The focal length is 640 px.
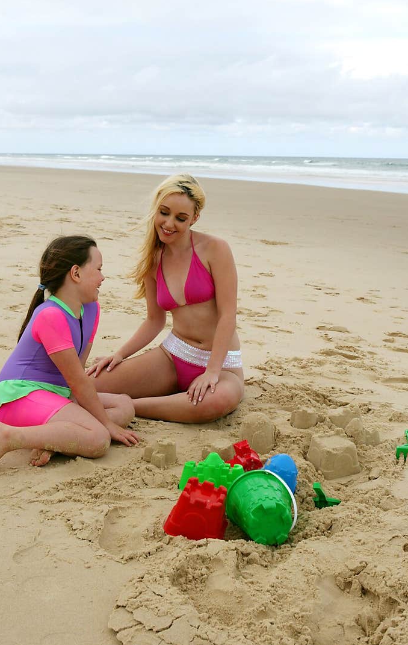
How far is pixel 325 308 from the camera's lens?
5326mm

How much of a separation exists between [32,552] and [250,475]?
772 mm

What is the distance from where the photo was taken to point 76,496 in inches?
97.4

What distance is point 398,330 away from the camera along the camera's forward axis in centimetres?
483

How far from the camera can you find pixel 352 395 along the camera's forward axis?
11.8ft

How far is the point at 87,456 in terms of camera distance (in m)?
2.81

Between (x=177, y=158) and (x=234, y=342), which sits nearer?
(x=234, y=342)

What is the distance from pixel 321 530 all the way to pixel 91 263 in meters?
1.54

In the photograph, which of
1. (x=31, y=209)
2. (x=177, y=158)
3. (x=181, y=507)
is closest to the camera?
(x=181, y=507)

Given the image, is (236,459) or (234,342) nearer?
(236,459)

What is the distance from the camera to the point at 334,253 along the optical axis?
7788 mm

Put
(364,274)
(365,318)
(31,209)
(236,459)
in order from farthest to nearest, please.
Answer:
(31,209), (364,274), (365,318), (236,459)

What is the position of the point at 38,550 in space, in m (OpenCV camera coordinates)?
(-0.54, 0.73, 2.11)

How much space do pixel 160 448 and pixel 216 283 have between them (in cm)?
99

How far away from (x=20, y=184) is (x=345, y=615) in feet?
47.8

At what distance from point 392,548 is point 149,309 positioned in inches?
76.1

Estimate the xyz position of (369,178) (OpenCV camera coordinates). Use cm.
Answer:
(657, -572, 2495)

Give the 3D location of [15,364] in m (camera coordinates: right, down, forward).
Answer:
(-0.87, 0.19, 2.95)

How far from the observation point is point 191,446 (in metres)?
3.04

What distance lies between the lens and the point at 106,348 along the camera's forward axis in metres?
4.18

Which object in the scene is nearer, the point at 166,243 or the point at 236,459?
the point at 236,459

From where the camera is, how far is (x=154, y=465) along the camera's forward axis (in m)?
2.78

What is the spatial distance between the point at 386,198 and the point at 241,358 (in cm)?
1217
